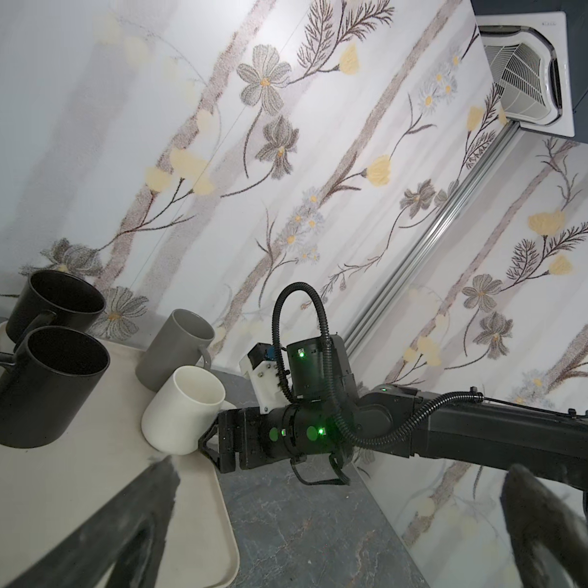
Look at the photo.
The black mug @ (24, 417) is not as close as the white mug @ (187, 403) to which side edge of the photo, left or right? right
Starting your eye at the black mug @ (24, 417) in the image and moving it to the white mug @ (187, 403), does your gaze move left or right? right
